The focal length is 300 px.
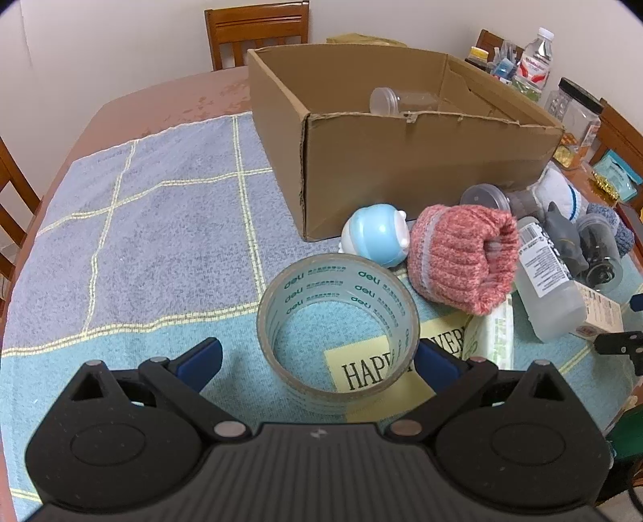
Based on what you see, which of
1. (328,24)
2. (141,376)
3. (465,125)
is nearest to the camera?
(141,376)

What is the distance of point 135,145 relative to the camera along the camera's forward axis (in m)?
0.324

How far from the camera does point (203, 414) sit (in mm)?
64

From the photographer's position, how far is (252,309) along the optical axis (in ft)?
0.640

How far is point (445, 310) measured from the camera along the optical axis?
0.198 metres

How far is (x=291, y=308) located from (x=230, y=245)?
0.077 m

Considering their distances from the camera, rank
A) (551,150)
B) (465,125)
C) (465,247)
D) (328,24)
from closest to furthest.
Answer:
(465,247) < (465,125) < (551,150) < (328,24)

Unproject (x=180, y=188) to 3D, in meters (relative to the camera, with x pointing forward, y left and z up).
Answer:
(0.264, 0.135, 0.079)

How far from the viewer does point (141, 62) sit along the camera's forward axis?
0.777m

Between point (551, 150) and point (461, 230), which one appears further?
point (551, 150)

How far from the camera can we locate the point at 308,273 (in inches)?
6.84

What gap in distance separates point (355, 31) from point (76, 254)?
1.277 metres

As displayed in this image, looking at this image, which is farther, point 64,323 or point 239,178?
point 239,178

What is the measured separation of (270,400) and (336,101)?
1.146ft

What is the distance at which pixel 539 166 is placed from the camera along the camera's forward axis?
9.37 inches

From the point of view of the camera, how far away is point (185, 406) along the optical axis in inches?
2.61

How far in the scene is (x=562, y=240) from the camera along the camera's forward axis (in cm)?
20.2

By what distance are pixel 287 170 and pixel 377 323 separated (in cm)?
12.7

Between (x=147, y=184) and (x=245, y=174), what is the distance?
0.357 feet

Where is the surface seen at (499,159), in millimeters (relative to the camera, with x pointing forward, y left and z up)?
(206, -153, 94)

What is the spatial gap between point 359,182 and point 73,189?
0.348 m

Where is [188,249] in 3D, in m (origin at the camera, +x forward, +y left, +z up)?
(0.220, 0.102, 0.017)

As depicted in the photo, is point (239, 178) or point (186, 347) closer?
point (186, 347)
